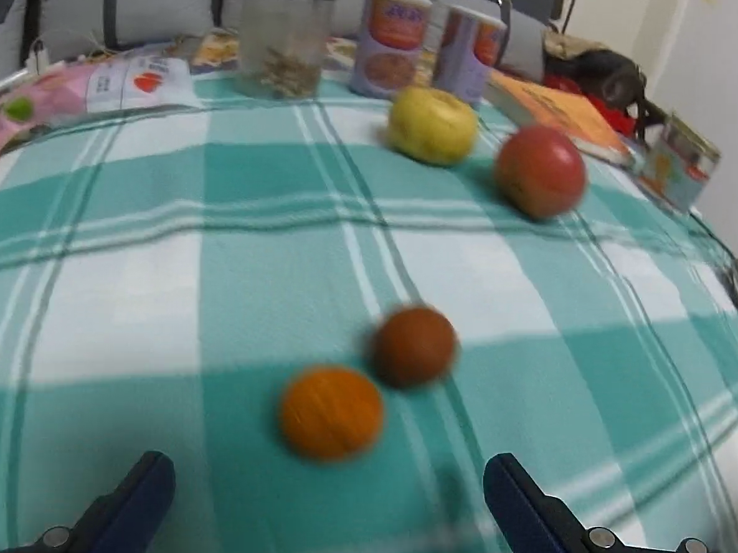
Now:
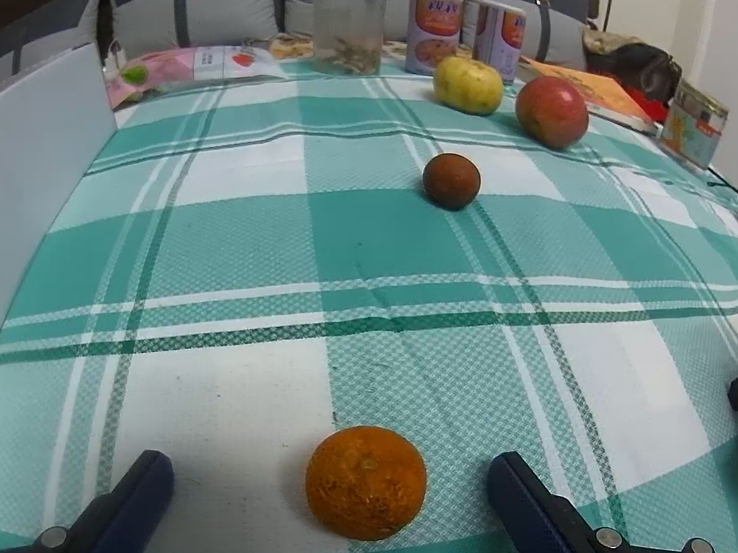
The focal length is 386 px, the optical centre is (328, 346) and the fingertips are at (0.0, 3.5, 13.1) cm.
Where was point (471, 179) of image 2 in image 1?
[442, 351]
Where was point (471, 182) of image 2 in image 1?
[442, 356]
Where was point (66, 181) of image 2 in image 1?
out of view
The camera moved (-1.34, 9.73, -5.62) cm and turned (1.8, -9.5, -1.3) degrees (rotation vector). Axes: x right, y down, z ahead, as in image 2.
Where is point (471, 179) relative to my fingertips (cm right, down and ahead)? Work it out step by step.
Match in image 1: (442, 351)
Lens distortion: too large to triangulate
Depth by eye ≈ 17.9 cm
Right of the camera ≈ 7.5 cm
Down from the camera ≈ -8.8 cm
Offset = (right, down, depth) - fingertips = (7.5, -8.8, 17.9) - (0.0, 3.5, 13.1) = (7.5, -12.3, 4.8) cm
Would the fingertips close on that exact spot? no
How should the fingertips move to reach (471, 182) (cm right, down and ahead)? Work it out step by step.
Match in image 1: (442, 356)
Lens distortion: too large to triangulate
Depth by eye ≈ 18.0 cm
Right of the camera ≈ 7.5 cm
Down from the camera ≈ -8.6 cm
Offset = (right, down, depth) - fingertips = (7.5, -8.6, 18.0) - (0.0, 3.5, 13.1) = (7.5, -12.1, 4.9) cm
Would the fingertips close on that exact spot? no
